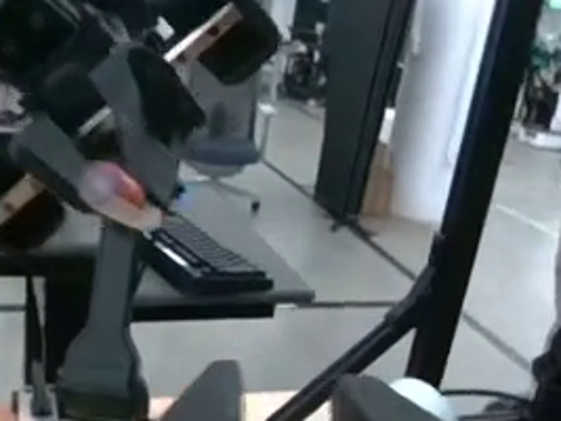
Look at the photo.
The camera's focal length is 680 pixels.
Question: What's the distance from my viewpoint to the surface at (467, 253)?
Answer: about 724 mm

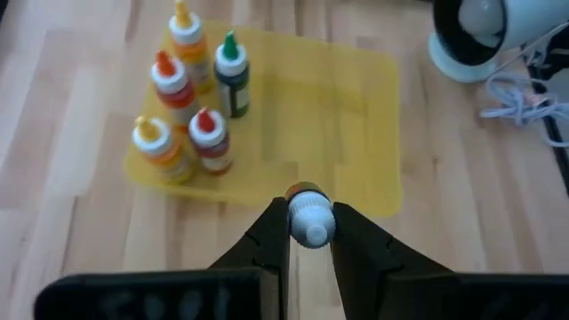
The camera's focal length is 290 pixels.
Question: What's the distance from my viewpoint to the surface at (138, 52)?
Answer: about 357 mm

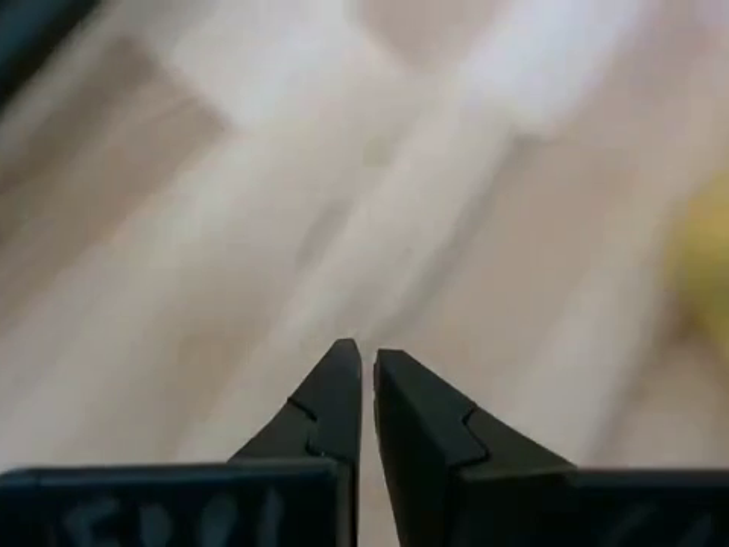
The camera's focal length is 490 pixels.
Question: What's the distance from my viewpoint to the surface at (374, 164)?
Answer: about 165 mm

